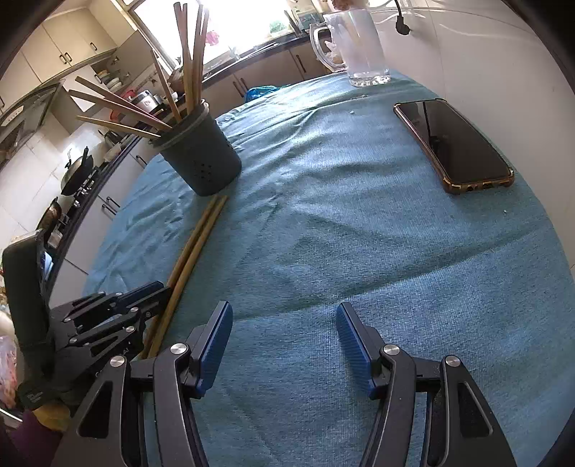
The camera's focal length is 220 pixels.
Measured from the camera, the spot at (261, 246) is 18.0 cm away.
Measured from the camera, the chopsticks @ (199, 246) is 21.0 cm away.
Measured from the camera, the phone @ (452, 144) is 14.4 cm away.
